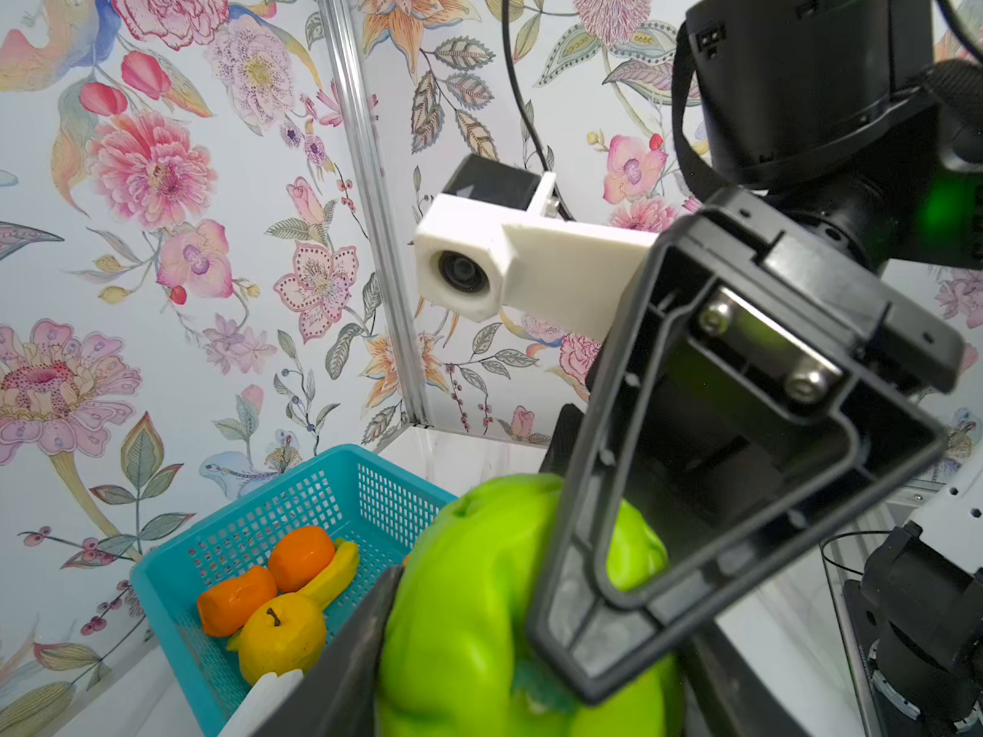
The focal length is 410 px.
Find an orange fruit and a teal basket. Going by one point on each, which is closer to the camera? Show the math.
Orange fruit: pixel (303, 551), depth ≈ 50.8 cm
Teal basket: pixel (348, 492), depth ≈ 60.9 cm
Depths: 50.8 < 60.9
Closer to the camera: orange fruit
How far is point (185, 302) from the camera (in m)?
0.53
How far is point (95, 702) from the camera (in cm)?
42.8
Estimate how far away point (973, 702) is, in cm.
32.7
